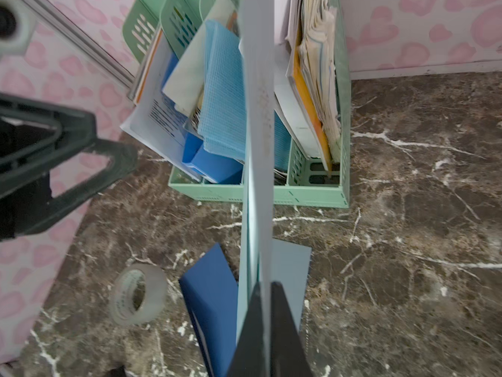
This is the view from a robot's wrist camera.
<question>Determine the physical width of the tape located at (125, 315).</question>
<answer>0.110 m</answer>
<question>I'd like the distance from the camera to the tape located at (125, 315).</question>
<answer>0.472 m</answer>
<question>I want to know how far the green rack located at (175, 6) is from the camera.</question>
<answer>0.400 m</answer>
